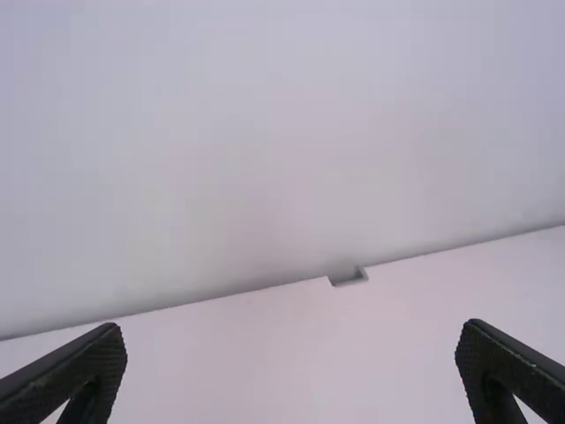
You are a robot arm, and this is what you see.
Depth of the point at 485,231 minus depth of the point at 357,107 in centimetres? Roughly is fine. Spell it out. -> eighteen centimetres
Which is nearer in depth, the point at 265,309 or the point at 256,112? -> the point at 256,112
Which is nearer to us in this shot, the point at 86,218 or the point at 479,240? -> the point at 86,218
Tell me if the point at 229,344 is beyond 110 centimetres from the camera. (Y/N) -> N
The point at 479,240 and the point at 357,107: distance in centimetres? Roughly is fine. Spell it out. -> thirty-nine centimetres
If I drew a straight line from the point at 86,218 to the point at 229,344, how long would it be in centimetres? Roughly is fine. Spell it out. -> twenty-seven centimetres
